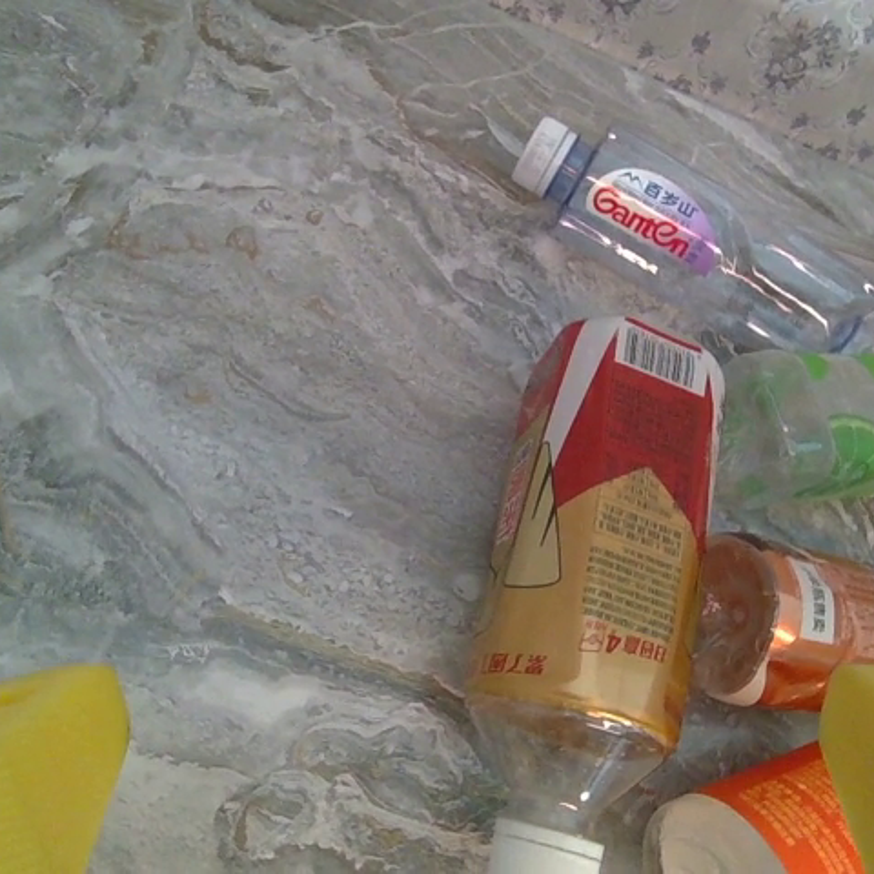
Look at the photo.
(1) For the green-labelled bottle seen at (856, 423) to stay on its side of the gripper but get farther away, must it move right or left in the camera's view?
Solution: Right.
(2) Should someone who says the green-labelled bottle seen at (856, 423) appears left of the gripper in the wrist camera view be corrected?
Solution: Yes.
